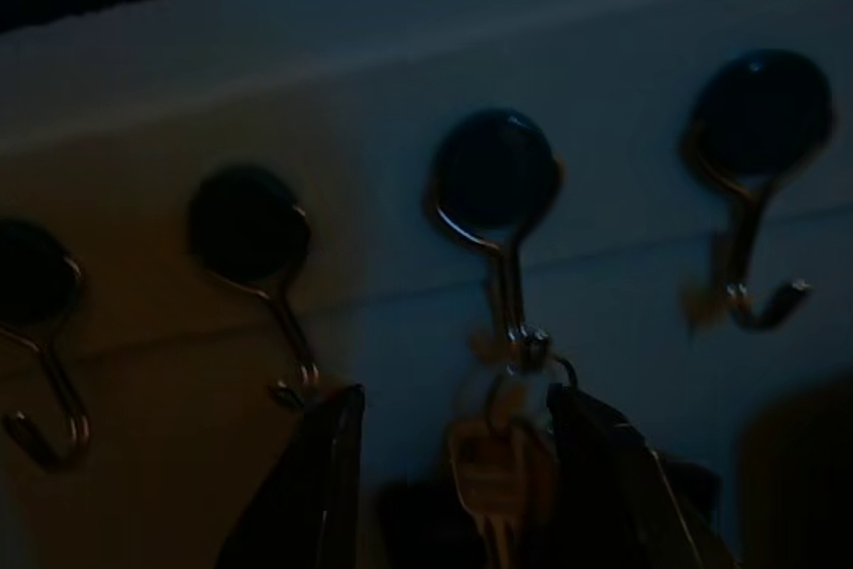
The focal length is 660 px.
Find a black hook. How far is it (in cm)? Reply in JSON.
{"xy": [760, 126], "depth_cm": 9.8}
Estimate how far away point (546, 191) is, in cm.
10.1
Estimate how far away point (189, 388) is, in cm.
11.8
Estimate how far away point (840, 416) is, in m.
0.127
